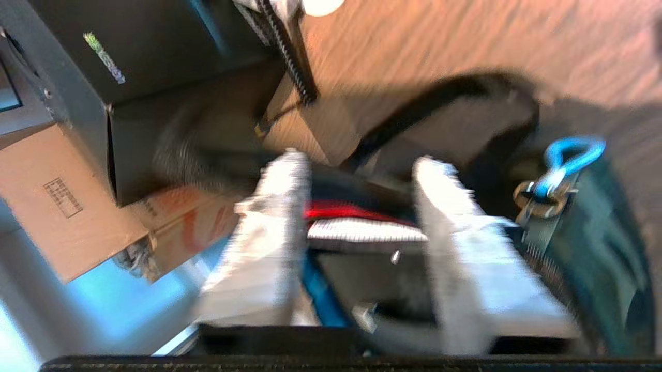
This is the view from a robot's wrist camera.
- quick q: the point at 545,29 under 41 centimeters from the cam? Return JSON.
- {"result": true}
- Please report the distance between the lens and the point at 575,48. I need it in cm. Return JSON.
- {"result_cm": 25.1}
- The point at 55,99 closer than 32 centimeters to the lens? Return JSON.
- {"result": false}
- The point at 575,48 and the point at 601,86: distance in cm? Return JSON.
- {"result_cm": 3.5}
